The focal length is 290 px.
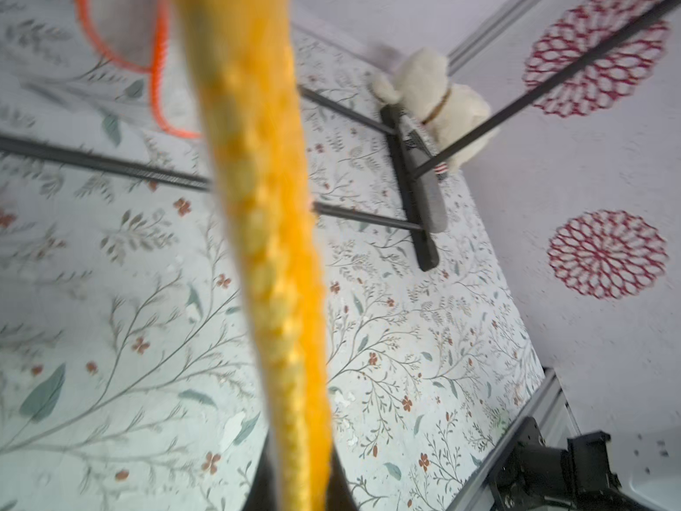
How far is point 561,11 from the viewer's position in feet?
2.268

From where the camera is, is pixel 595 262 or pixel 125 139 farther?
pixel 595 262

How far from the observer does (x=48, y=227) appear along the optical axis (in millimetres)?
195

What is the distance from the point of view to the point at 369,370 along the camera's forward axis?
35.5 centimetres

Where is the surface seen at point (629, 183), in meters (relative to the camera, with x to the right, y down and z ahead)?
(0.570, -0.135, 0.661)

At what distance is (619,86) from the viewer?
650 mm

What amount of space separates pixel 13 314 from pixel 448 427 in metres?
0.472

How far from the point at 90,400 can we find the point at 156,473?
6.8 cm

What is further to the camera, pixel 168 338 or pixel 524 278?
pixel 524 278

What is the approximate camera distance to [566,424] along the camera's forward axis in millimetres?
669

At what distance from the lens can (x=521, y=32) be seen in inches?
29.10

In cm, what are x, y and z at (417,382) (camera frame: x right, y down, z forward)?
(9.8, 15.6, 40.6)

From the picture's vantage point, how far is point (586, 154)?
0.692 metres

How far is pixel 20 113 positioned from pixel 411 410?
48.2 cm

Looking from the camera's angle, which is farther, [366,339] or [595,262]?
[595,262]

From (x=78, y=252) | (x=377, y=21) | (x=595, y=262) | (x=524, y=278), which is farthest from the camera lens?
(x=524, y=278)

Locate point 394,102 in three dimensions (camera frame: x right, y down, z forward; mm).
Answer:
(102, -287, 599)

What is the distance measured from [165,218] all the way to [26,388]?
0.485 ft

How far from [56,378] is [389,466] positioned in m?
0.318

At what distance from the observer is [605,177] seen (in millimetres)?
680

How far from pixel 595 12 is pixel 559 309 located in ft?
1.936

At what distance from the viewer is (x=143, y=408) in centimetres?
20.2

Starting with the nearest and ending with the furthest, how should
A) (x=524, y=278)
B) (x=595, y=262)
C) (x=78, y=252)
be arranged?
(x=78, y=252) < (x=595, y=262) < (x=524, y=278)
